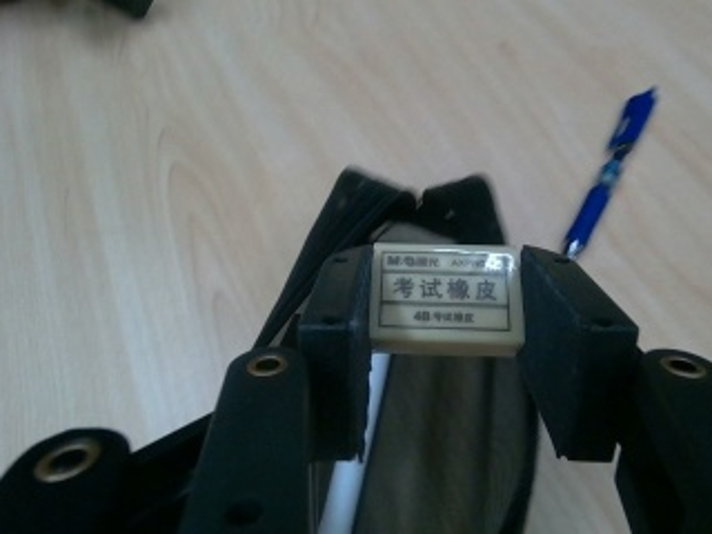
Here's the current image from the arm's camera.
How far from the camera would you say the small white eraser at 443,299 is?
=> The estimated depth of the small white eraser at 443,299 from the camera is 10.2 cm.
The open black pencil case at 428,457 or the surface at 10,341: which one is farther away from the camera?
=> Of the open black pencil case at 428,457 and the surface at 10,341, the one farther from the camera is the surface at 10,341.
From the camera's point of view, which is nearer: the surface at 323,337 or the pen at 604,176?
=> Out of the surface at 323,337 and the pen at 604,176, closest to the camera is the surface at 323,337.
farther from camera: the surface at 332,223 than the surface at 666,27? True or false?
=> False.
